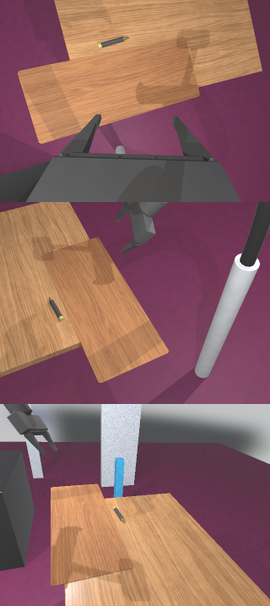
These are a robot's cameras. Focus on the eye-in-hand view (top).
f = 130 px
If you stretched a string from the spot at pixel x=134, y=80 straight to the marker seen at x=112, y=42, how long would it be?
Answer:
5.7 inches
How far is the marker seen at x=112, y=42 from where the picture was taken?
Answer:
16.5 inches
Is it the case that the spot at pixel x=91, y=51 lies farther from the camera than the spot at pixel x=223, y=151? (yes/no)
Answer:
no
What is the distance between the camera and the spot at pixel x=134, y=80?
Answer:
17.4 inches
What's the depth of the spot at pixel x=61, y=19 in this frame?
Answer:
15.9 inches
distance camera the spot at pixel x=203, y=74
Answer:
19.4 inches
